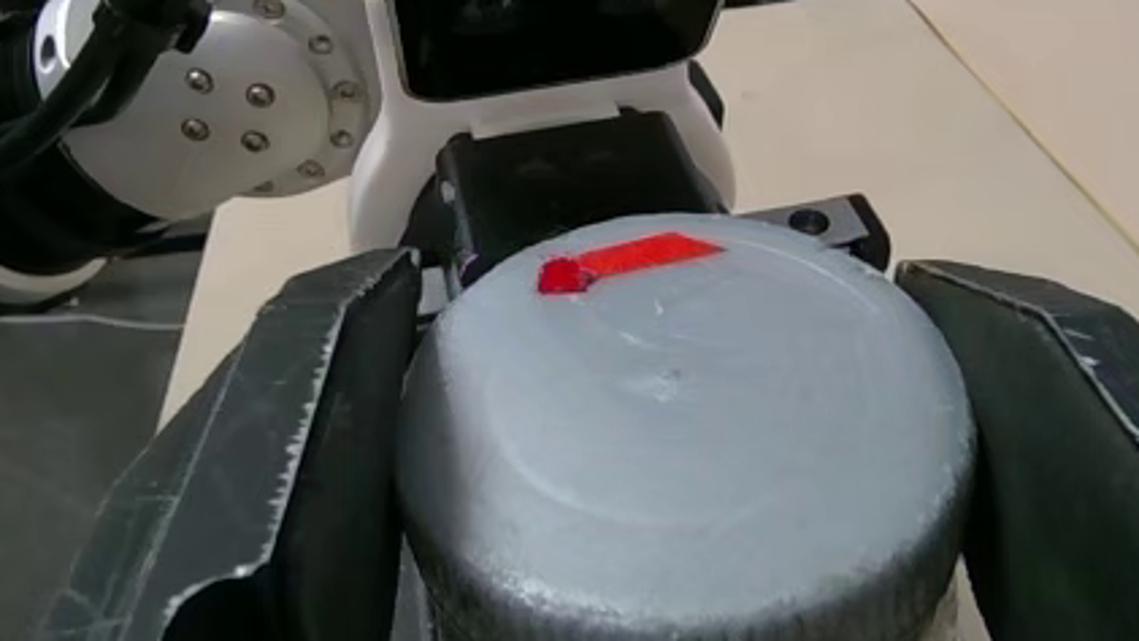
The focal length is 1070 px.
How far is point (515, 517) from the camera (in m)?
0.076
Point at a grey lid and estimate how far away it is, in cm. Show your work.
Pixel: (685, 428)
Opposite edges: (399, 465), (972, 465)
Apparent span = 972 - 399 = 573 px
Real span ~ 4.3 cm
Depth = focal length * real span / apparent span = 1070 * 4.3 / 573 = 8.0 cm
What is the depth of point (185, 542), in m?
0.060
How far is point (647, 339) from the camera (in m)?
0.089
